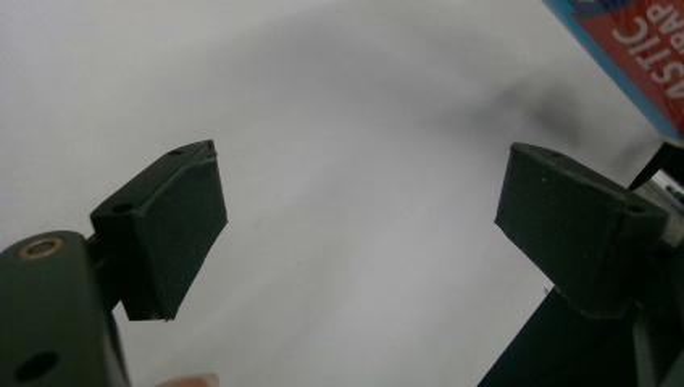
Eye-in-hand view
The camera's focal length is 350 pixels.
farthest of the spot at pixel x=513, y=187 and the spot at pixel x=626, y=197 ... The spot at pixel x=513, y=187
the spot at pixel x=294, y=220 distance from lens ... 18.2cm
estimated depth of the spot at pixel x=284, y=92 ... 22.1cm
viewer distance to the spot at pixel x=407, y=153 ... 22.5cm
the spot at pixel x=407, y=153 distance from the spot at pixel x=284, y=92 ... 8.7cm
true distance the spot at pixel x=626, y=197 to the spot at pixel x=271, y=328 ... 13.6cm
